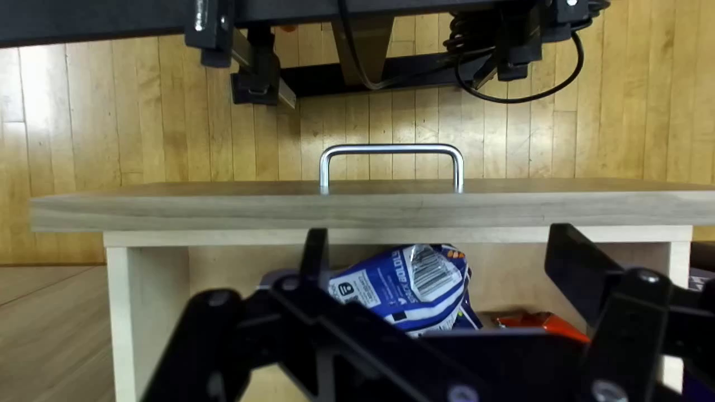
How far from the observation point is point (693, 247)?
40.21 inches

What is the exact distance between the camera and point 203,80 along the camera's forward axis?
3.355ft

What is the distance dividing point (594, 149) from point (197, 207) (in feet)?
3.49

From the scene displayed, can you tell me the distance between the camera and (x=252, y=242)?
0.25 metres

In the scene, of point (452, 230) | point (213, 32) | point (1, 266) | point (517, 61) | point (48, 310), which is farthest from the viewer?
point (1, 266)

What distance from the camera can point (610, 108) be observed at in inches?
40.47

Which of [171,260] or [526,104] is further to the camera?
[526,104]

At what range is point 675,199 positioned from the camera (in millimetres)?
240

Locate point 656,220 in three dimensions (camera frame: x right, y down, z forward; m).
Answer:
(0.175, 0.015, 0.242)

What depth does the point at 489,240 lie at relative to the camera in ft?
0.83

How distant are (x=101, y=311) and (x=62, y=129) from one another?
60.7cm

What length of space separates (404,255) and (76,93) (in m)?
1.10

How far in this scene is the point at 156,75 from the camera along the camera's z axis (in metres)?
1.02

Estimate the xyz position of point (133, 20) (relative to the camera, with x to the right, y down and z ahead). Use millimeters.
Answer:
(-147, -113, 262)

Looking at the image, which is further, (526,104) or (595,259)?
(526,104)

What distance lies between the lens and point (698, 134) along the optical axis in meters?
1.03

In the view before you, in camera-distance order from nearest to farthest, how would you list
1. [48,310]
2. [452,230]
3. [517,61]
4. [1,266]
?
[452,230]
[517,61]
[48,310]
[1,266]

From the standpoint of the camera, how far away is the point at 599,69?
1020 mm

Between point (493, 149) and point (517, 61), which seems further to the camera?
point (493, 149)

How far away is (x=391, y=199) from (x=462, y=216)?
0.142 feet

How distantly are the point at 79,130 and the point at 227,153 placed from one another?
1.238 feet

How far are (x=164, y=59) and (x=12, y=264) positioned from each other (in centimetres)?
65.1

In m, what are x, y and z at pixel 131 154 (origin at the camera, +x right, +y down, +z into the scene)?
(-0.585, -0.107, 1.039)
